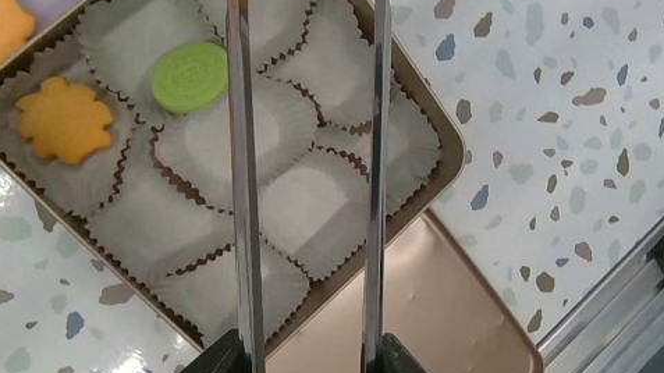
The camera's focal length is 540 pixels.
Prompt: Which edge of the photo, right or left, is the orange cookie at (64,118) nearer to?
Response: left

Prompt: Would packing the orange cookie at (64,118) away shrink the tally of items left of the gripper in the camera's view?
Response: yes

Prompt: Suppose a check flags an error unless the green cookie at (188,78) sits right of the gripper from the camera's view. Would the check pass?
Response: no

